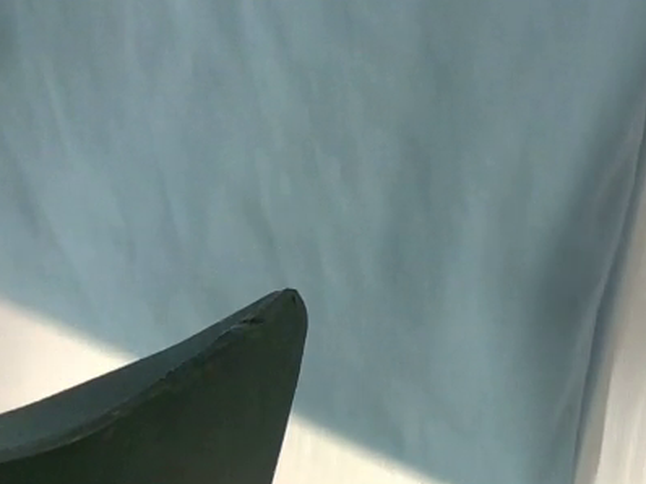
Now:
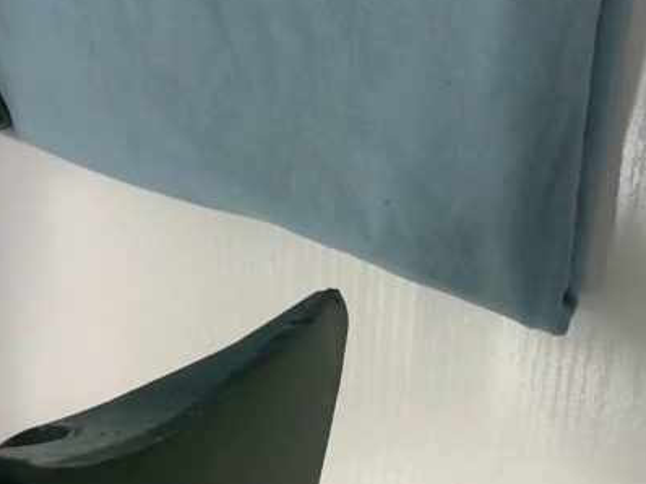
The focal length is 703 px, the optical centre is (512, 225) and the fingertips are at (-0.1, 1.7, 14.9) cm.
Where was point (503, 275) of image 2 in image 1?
[511, 480]
